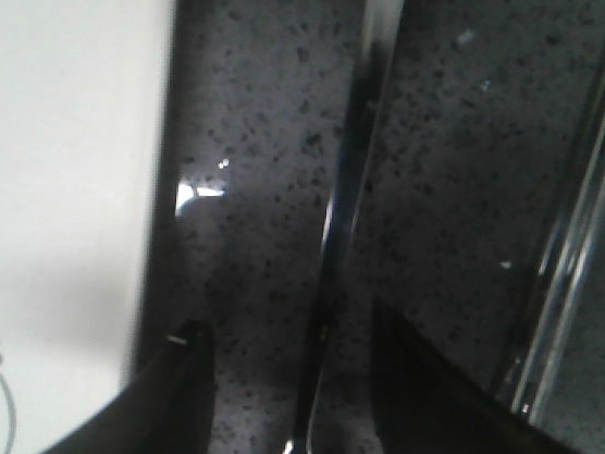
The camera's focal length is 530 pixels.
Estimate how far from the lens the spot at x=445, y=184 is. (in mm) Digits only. 130
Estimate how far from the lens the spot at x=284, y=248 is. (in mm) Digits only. 132
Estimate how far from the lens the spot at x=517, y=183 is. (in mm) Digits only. 131
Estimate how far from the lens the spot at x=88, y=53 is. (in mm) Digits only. 117
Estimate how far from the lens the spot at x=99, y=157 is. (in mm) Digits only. 122
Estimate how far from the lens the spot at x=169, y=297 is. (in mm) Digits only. 133
